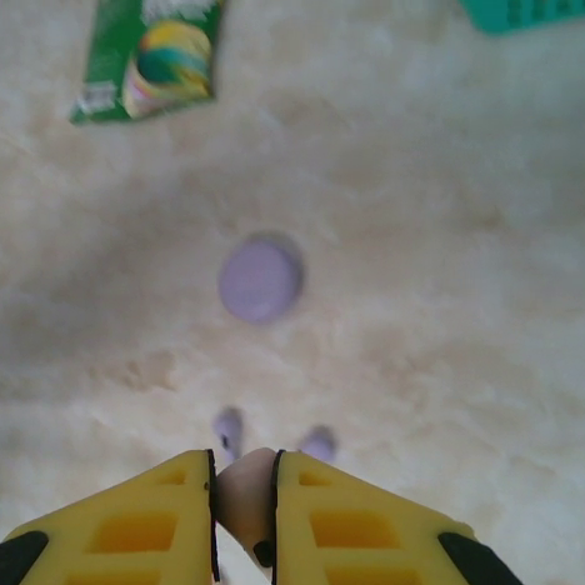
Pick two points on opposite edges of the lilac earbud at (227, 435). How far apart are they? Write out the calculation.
Actual span ≈ 2.9 cm
Edge pixels: (227, 408), (227, 458)
Apparent span = 458 - 408 = 50 px
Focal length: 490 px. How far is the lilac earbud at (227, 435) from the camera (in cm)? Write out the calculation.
Distance from the camera = focal length · actual span / apparent span = 490 · 2.9 / 50 = 28.4 cm
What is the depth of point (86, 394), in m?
0.347
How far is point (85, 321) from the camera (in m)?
0.364
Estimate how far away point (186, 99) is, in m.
0.356
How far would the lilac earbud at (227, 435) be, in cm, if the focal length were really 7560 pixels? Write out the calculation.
Distance from the camera = focal length · actual span / apparent span = 7560 · 2.9 / 50 = 438.5 cm
